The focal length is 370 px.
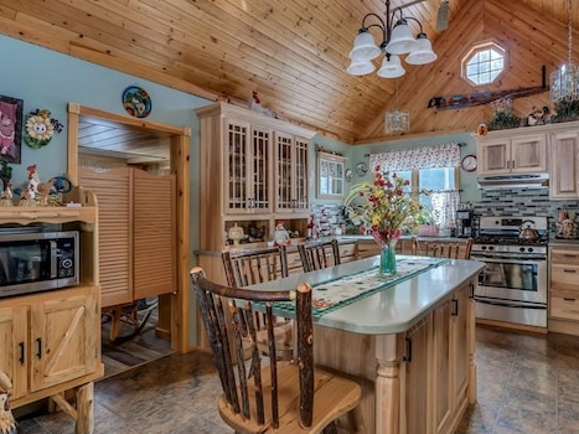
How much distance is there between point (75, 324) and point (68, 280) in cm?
26

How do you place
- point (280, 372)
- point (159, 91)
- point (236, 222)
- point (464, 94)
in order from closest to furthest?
point (280, 372)
point (159, 91)
point (236, 222)
point (464, 94)

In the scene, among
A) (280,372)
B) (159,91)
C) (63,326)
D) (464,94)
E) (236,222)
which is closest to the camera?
(280,372)

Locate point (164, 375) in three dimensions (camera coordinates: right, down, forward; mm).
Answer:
(-1038, 1318, 3187)

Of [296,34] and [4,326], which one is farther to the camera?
[296,34]

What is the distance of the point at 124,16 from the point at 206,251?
6.86 feet

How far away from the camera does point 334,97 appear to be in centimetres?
503

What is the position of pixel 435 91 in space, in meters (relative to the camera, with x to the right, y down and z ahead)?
(2.17, -1.87, 5.29)

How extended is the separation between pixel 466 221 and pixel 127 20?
448 centimetres

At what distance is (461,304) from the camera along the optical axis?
7.56 feet

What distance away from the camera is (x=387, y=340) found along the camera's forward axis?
1.34 metres

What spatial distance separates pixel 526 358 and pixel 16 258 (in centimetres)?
398

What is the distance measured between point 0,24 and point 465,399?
391cm

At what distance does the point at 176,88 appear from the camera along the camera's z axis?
3533 mm

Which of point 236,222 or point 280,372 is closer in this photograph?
point 280,372

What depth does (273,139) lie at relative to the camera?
13.5 ft

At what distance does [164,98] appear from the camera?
344cm

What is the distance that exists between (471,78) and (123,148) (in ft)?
16.6

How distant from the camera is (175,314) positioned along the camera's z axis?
148 inches

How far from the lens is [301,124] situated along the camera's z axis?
5.25m

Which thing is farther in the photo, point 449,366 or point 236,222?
point 236,222

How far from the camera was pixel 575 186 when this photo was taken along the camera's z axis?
3.99 m

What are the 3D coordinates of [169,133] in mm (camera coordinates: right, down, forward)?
(-1132, -798, 3543)
